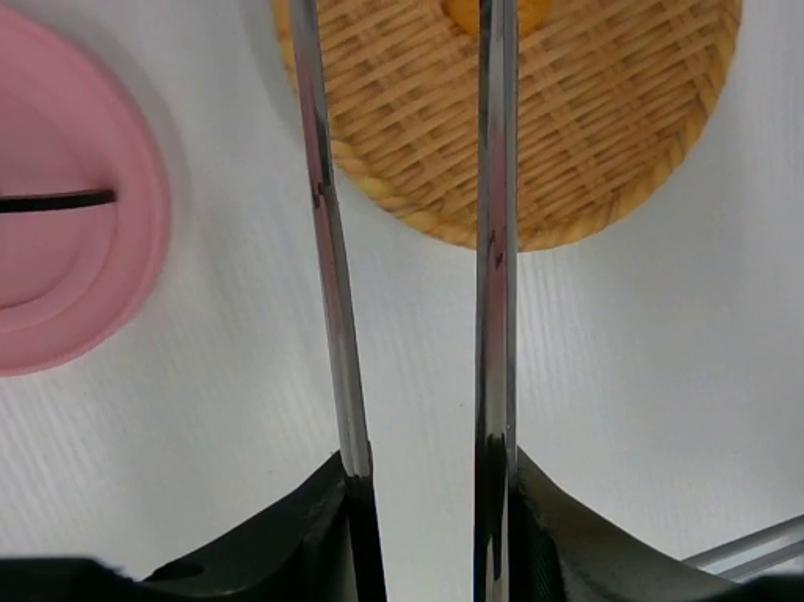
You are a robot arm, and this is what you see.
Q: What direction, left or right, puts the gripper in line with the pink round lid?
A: left
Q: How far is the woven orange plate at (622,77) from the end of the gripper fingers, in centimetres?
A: 18.1
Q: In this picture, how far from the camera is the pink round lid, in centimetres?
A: 20.9
